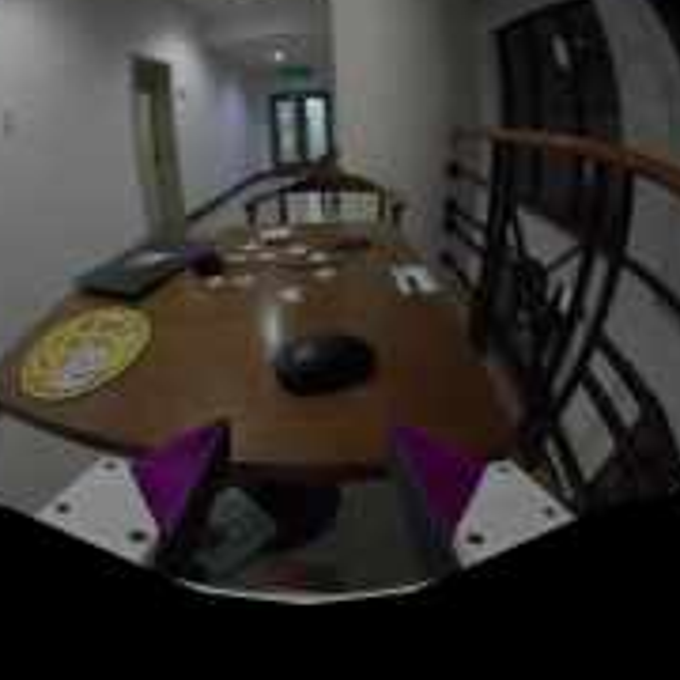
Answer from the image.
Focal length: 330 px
1. The door located at <296, 126> or the point at <292, 323>, farther from camera?
the door located at <296, 126>
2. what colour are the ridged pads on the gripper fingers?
They're purple.
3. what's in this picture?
A gripper's view of a wooden table with a computer mouse, a round mat, a dark flat laptop-like item and some small bits on it, with a chair and hallway behind and a railing on the right.
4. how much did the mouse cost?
can't tell from a photo
5. checking depth order, the dark computer mouse located at <326, 360> or the dark laptop located at <141, 270> nearer the camera?
the dark computer mouse
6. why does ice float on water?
Ice is less dense than liquid water because its molecules spread out when it freezes.
